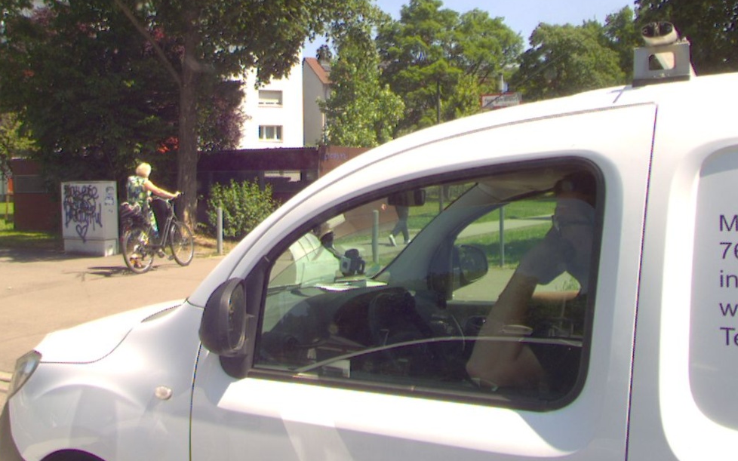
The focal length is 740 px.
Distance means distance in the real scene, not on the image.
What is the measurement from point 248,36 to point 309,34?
2309 mm

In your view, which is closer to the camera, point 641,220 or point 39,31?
point 641,220

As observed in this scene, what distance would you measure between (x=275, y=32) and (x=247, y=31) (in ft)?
3.32

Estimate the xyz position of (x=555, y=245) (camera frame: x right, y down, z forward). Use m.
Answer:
(0.47, 0.03, 1.99)

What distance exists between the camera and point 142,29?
14.9m

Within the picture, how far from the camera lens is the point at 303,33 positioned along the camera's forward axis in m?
15.8

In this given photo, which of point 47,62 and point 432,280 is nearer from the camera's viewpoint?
point 432,280

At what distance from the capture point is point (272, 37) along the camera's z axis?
16110 mm

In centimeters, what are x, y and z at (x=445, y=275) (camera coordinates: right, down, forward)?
(33, 19, 345)

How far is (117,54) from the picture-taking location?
54.3 ft

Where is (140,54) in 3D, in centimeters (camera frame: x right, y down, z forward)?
(-538, -396, 1669)

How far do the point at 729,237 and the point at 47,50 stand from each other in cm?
1541

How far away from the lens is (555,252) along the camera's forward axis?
1913 millimetres

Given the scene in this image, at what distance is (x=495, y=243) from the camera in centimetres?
179

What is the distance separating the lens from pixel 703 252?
1562 millimetres

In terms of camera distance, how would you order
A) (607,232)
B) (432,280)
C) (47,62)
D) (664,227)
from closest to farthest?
(664,227)
(607,232)
(432,280)
(47,62)

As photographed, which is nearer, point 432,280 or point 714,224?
point 714,224

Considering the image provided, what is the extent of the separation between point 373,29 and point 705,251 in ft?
54.8

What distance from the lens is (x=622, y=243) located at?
160 cm

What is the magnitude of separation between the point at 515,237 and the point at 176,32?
53.4 feet

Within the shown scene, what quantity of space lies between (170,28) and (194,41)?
873 millimetres

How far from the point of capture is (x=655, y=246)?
159 cm

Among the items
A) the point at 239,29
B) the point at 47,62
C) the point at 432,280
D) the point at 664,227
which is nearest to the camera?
the point at 664,227
